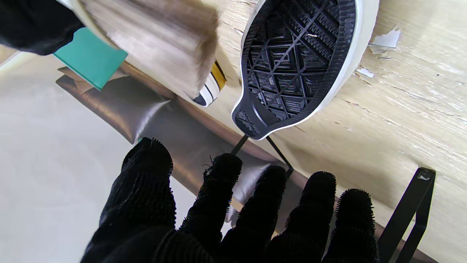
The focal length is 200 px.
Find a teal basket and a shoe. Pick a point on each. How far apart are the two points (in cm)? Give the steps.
Teal basket: pixel (89, 57), depth ≈ 47.2 cm
Shoe: pixel (307, 35), depth ≈ 12.2 cm
Gap across the image ≈ 40.1 cm
Depth gap = 47.2 - 12.2 = 35.0 cm
Straight-line distance = √(gap across the image² + depth gap²) = √(40.1² + 35.0²) = 53.2 cm
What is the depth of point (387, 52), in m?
0.141
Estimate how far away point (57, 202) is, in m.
0.595
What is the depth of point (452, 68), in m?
0.123
